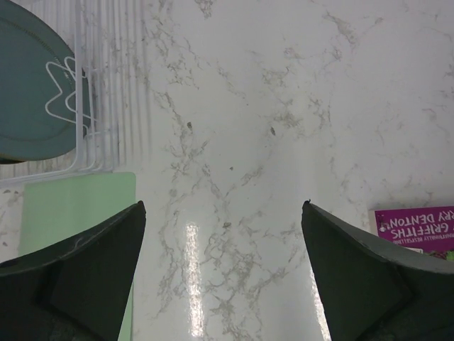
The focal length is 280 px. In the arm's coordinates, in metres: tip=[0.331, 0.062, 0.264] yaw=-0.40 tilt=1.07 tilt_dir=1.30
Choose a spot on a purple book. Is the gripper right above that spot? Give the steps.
Purple book: at (423, 230)
Going straight down, the gripper lands at: (265, 218)
Gap right in the image ≈ 0.186 m
Gap up in the image ≈ -0.018 m
Image right, in the arm's axes = (cos(yaw), sin(yaw)) = (cos(-0.40), sin(-0.40)) = (0.921, -0.389)
Image up, in the arm's axes = (-sin(yaw), cos(yaw)) = (0.389, 0.921)
Move = gap right × image right + gap up × image up = 0.186 × (0.921, -0.389) + (-0.018) × (0.389, 0.921) = (0.164, -0.089) m
Goal = tip + move = (0.331, 0.062) + (0.164, -0.089) = (0.495, -0.027) m
Length of the move = √(0.164² + (-0.089)²) = 0.187 m
Lined up (within 0.02 m)? 0.187 ≥ 0.02, so no
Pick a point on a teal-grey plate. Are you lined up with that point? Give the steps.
Teal-grey plate: at (32, 135)
Going straight down, the gripper lands at: (265, 218)
Gap right in the image ≈ -0.338 m
Gap up in the image ≈ 0.125 m
Image right, in the arm's axes = (cos(yaw), sin(yaw)) = (cos(-0.40), sin(-0.40)) = (0.921, -0.389)
Image up, in the arm's axes = (-sin(yaw), cos(yaw)) = (0.389, 0.921)
Move = gap right × image right + gap up × image up = -0.338 × (0.921, -0.389) + 0.125 × (0.389, 0.921) = (-0.263, 0.247) m
Goal = tip + move = (0.331, 0.062) + (-0.263, 0.247) = (0.068, 0.309) m
Length of the move = √((-0.263)² + 0.247²) = 0.361 m
Lined up (within 0.02 m)? 0.361 ≥ 0.02, so no
